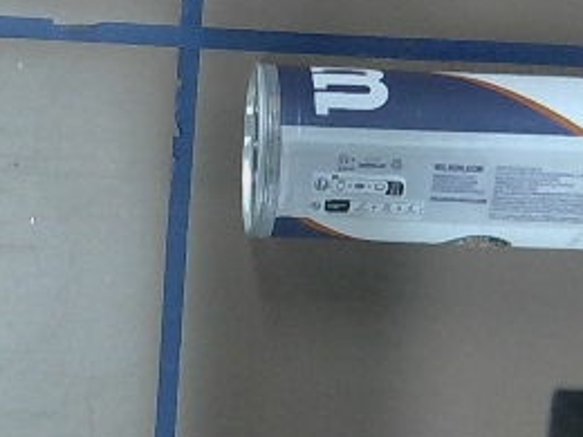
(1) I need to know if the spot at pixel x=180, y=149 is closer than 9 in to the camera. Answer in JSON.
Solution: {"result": false}
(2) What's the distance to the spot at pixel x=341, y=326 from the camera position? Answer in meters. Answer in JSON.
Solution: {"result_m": 0.512}
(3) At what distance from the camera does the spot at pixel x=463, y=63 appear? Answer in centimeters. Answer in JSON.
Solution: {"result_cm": 49.1}
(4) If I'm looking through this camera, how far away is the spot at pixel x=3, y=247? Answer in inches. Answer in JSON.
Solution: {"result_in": 19.1}
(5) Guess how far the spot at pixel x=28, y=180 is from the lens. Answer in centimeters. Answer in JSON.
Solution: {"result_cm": 47.9}
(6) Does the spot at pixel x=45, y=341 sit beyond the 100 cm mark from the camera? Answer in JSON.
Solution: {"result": false}
